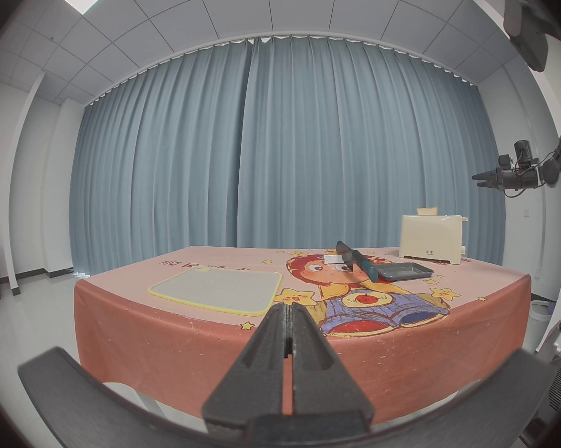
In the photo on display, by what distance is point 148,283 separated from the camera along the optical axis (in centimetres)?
30.6

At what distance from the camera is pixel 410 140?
3.779 feet

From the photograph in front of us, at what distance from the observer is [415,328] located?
0.550ft

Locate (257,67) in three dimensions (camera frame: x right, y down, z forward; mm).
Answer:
(-221, -1489, 1206)

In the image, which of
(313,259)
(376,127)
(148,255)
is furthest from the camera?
(148,255)

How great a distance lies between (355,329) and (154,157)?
1.914m

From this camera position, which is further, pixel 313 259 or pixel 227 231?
pixel 227 231

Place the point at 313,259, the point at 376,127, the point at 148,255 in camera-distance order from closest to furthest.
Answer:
the point at 313,259
the point at 376,127
the point at 148,255

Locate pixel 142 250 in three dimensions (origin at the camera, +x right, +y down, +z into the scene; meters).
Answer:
(-1.388, 0.276, 1.385)

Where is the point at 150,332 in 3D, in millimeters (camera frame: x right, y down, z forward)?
(-199, 168, 189)

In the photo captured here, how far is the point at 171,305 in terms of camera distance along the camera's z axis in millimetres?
237

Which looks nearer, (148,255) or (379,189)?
(379,189)

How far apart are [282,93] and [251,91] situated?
273 millimetres

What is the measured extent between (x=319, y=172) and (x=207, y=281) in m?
1.110

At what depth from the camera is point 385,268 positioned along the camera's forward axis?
0.407 metres

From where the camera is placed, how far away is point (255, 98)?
1230 millimetres

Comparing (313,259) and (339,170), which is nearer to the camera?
(313,259)

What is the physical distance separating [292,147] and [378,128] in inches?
30.79

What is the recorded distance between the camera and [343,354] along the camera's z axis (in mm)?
170

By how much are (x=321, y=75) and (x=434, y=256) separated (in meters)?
1.681

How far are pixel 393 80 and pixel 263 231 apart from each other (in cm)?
193.3

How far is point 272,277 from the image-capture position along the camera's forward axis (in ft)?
1.289

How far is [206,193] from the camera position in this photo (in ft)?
4.172
